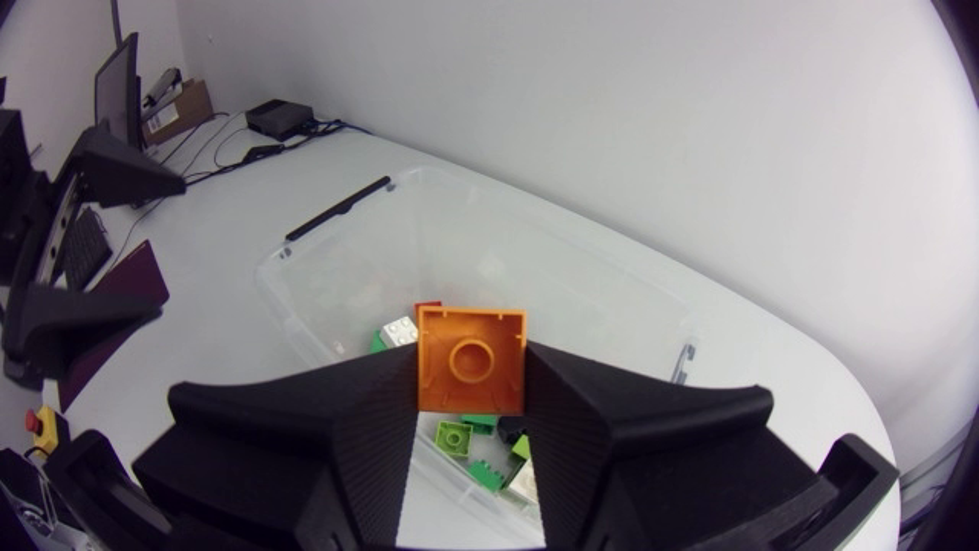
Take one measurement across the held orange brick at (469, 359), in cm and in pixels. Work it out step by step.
Physical size ≈ 3.1 cm
Opposite edges: (466, 412), (472, 308)
Size in the image = √((472 − 466)² + (412 − 308)²) = 104 px
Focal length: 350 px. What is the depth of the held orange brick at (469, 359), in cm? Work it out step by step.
Distance = focal length × physical size / size in the image = 350 × 3.1 / 104 = 10.4 cm
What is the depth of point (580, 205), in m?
0.576
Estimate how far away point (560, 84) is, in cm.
46.5
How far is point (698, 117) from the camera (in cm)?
36.8
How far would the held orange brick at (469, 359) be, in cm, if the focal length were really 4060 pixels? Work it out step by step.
Distance = focal length × physical size / size in the image = 4060 × 3.1 / 104 = 121.0 cm
